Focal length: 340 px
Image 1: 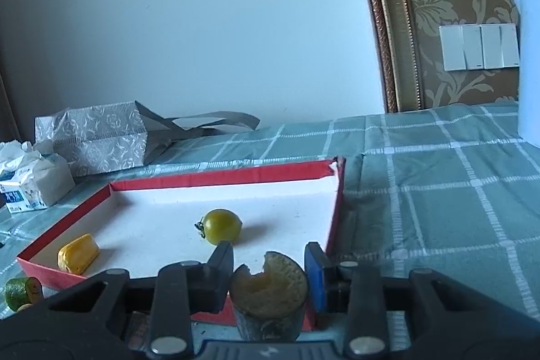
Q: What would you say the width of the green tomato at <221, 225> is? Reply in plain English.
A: I'd put it at 3.6 cm.
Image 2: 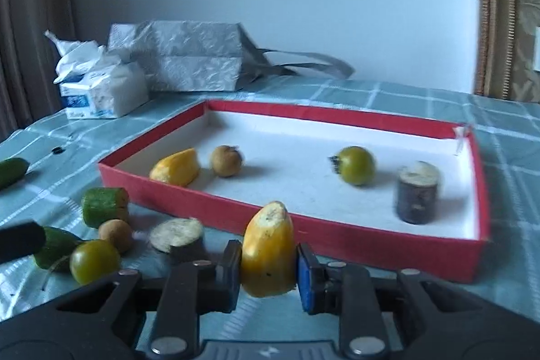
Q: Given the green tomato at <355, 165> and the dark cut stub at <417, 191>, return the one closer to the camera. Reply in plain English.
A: I'd say the dark cut stub.
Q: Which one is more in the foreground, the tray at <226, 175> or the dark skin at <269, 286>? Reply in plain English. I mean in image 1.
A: The dark skin is closest.
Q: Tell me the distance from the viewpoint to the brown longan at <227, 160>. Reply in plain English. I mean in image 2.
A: About 30.0 cm from the camera.
